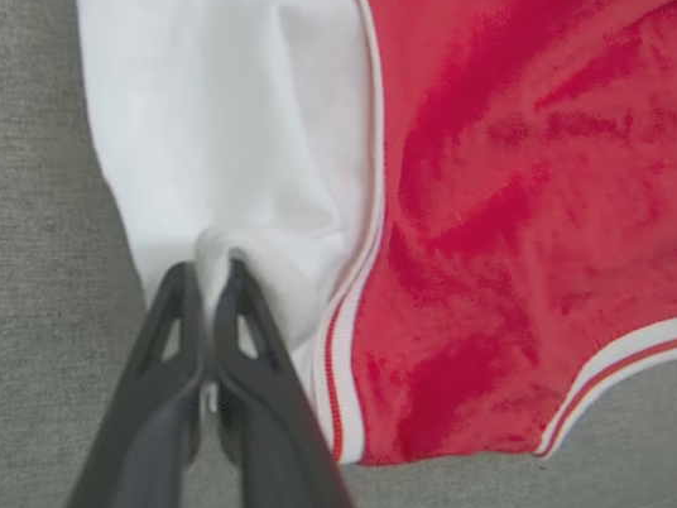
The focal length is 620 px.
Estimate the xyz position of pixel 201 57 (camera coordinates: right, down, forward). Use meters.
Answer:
(-0.029, -0.042, 0.129)

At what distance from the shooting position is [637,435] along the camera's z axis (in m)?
0.248

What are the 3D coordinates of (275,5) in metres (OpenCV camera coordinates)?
(-0.013, -0.055, 0.134)

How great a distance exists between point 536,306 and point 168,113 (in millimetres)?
128

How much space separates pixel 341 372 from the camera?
166 mm

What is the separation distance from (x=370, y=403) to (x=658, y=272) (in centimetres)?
13.2

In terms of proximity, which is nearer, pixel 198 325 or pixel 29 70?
pixel 198 325

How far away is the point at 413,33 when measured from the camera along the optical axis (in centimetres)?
19.4

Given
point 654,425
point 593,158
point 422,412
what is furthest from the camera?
point 654,425

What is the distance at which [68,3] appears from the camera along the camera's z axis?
5.60 inches

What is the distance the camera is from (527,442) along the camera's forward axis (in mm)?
191

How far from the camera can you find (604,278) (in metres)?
0.231

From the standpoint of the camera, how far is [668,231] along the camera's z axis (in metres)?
0.244

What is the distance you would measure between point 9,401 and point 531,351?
0.472ft

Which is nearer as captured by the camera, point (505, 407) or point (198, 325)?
point (198, 325)

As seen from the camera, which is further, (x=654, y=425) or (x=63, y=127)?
(x=654, y=425)

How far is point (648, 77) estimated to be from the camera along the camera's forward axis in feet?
0.801

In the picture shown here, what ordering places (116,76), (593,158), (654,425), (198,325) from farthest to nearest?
(654,425), (593,158), (116,76), (198,325)

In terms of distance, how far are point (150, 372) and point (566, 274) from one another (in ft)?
0.558

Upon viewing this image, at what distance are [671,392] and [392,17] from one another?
0.566 ft

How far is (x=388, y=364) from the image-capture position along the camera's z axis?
179mm

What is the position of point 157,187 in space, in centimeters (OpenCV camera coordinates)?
(-3.7, -1.4, 12.3)

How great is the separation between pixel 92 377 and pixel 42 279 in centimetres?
2.7
